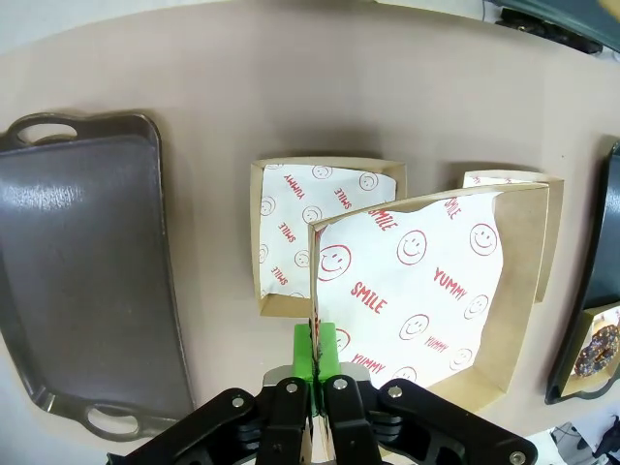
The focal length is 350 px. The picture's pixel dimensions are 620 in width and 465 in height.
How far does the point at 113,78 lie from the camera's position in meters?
0.276

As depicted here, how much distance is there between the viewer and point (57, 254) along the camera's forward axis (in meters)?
0.320

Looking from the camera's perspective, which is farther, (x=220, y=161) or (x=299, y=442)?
(x=220, y=161)

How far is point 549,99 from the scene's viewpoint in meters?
0.295

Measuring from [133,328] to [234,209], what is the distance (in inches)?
7.18

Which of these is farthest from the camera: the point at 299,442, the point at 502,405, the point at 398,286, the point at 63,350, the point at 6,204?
the point at 502,405

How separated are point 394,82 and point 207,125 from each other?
17.3 cm

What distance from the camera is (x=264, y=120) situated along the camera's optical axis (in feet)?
0.972

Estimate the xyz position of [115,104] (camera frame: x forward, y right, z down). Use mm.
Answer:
(283, -185, -127)

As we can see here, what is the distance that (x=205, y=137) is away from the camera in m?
0.298

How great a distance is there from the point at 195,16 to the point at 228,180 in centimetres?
16.0

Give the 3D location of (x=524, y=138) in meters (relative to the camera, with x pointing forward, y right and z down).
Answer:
(0.308, 0.224, -0.103)

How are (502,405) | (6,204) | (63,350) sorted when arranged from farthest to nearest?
(502,405), (63,350), (6,204)

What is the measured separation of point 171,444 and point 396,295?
0.354 ft

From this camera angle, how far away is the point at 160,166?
0.973 ft

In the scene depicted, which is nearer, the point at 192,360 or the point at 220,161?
the point at 220,161

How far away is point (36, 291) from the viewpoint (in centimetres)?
33.2

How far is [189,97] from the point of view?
0.287 meters

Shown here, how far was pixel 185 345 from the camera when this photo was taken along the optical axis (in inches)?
14.19

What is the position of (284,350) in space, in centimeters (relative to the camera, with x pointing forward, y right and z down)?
(36.6, -2.7, 12.2)

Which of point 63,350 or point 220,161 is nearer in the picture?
point 220,161

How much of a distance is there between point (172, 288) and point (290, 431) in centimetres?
28.0

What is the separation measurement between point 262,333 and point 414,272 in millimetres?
245
